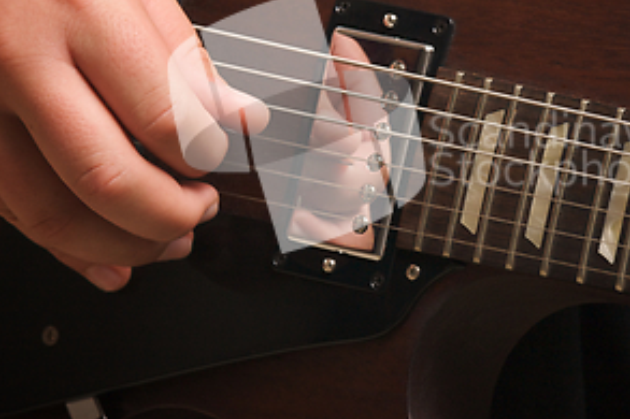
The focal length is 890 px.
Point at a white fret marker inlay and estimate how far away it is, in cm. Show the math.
Location: (545, 183)
Edge pixels: (532, 241), (562, 123)
Apparent size = sqrt((562 - 532)^2 + (241 - 123)^2) = 122 px
Physical size: about 3.6 cm
Depth = focal length * physical size / apparent size = 890 * 3.6 / 122 = 26.3 cm
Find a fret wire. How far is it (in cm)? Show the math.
Location: (433, 185)
Edge pixels: (416, 250), (459, 71)
Apparent size = sqrt((459 - 416)^2 + (250 - 71)^2) = 184 px
Physical size: about 5.6 cm
Depth = focal length * physical size / apparent size = 890 * 5.6 / 184 = 27.1 cm
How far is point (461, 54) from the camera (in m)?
0.281
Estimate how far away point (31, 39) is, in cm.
23.9
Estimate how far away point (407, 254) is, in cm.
28.2
